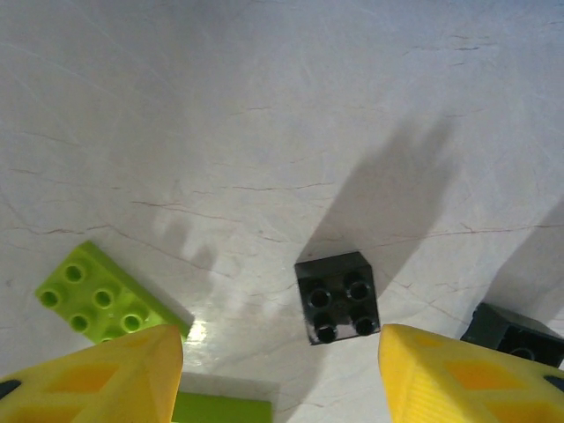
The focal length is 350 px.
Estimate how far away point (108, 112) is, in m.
0.14
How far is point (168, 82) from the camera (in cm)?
14.3
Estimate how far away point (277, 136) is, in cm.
14.9
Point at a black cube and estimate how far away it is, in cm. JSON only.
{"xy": [338, 297], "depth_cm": 14.4}
